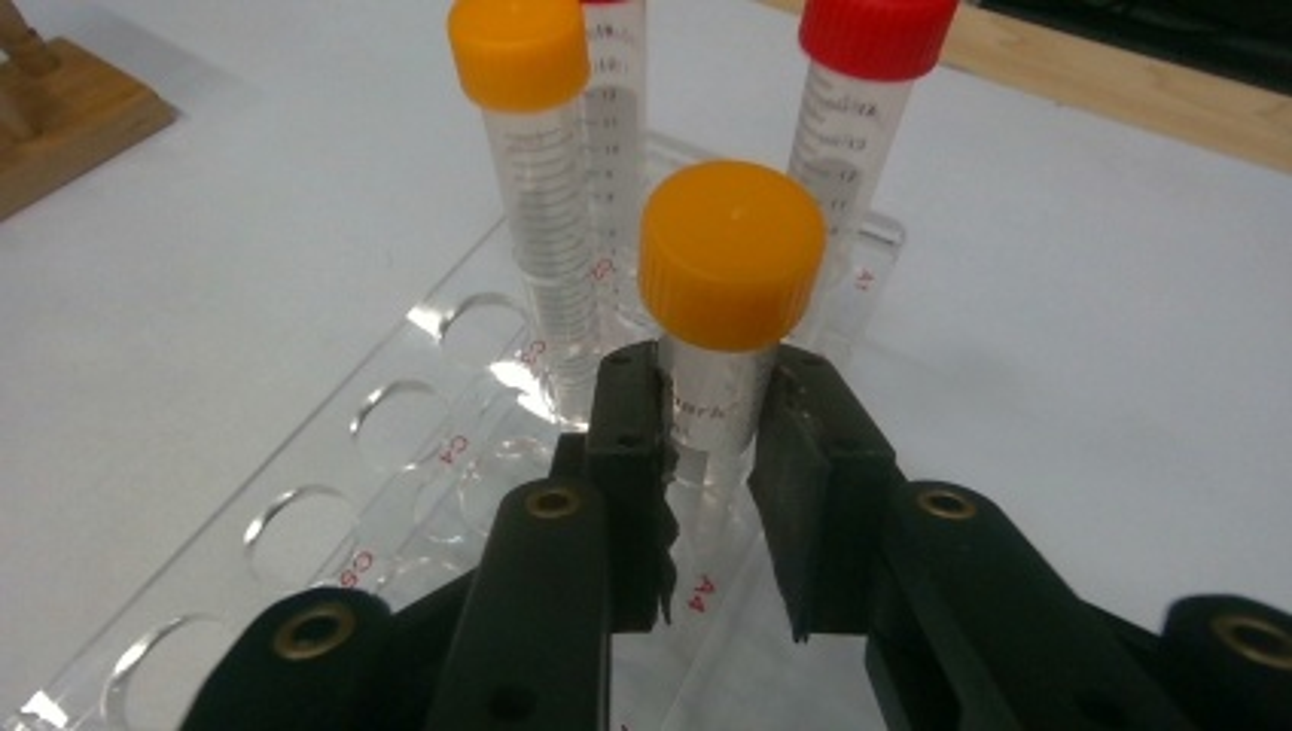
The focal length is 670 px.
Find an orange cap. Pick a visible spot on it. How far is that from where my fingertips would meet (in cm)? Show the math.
Where the fingertips would meet: pixel (697, 403), depth ≈ 11.2 cm
Orange cap: pixel (732, 223), depth ≈ 6.0 cm
Forward = object depth - fingertip depth = 6.0 - 11.2 = -5.2 cm
Right of the fingertips ≈ -0.1 cm
Down from the fingertips ≈ -1.9 cm
Total distance = sqrt(forward^2 + right^2 + down^2) = sqrt((-5.2)^2 + (-0.1)^2 + (-1.9)^2) = 5.5 cm
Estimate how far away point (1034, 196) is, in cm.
25.1
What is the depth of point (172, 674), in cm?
15.8
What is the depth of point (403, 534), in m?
0.177
